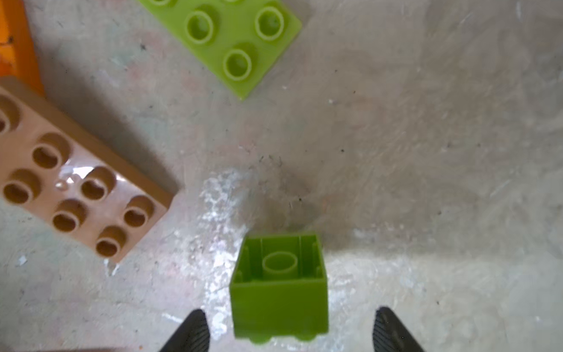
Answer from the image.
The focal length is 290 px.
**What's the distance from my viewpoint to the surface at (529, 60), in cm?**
It's roughly 10.4 cm from the lens.

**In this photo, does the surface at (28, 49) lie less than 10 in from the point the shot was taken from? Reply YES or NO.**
YES

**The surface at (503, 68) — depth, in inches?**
The camera is 4.1 in from the surface at (503, 68).

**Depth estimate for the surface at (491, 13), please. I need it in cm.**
Close to 10.0 cm.

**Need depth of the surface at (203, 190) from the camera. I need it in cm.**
Roughly 11.8 cm from the viewpoint.

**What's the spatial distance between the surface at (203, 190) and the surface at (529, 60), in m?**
It's about 0.133 m.

